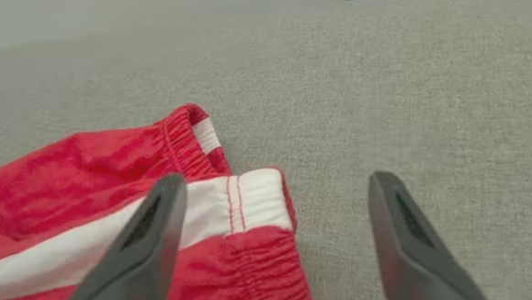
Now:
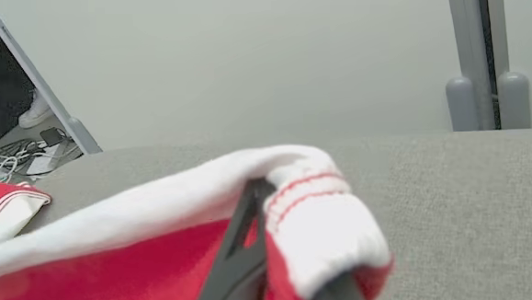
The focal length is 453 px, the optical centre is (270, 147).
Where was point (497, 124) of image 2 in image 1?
hidden
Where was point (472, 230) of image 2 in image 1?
[363, 53]
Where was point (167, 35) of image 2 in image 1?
out of view
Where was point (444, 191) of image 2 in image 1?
[339, 32]
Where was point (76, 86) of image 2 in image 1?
out of view
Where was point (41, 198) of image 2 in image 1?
out of view
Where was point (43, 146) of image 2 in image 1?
out of view
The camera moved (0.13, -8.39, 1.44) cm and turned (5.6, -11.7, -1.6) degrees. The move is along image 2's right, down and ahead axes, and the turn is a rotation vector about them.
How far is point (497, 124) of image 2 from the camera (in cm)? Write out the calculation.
In image 1: hidden, so can't triangulate
Depth by eye ~ 69.7 cm
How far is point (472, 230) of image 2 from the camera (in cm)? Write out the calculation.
In image 1: (363, 53)
Lens distortion: small
Without the rotation = (363, 53) rotated by (-5.6, 11.7, 1.6) degrees = (465, 98)
Disparity in y = 98 - 230 = -132 px
Pixels from centre = 98 - 147 = -49 px
Depth = (focal length * move down - pixels from centre * move ahead) / disparity = (453 * (-8.39) - (-49) * 1.44) / (-132) = (-3800.67 - (-70.56)) / (-132) = -3730.11 / (-132) = 28.3 cm
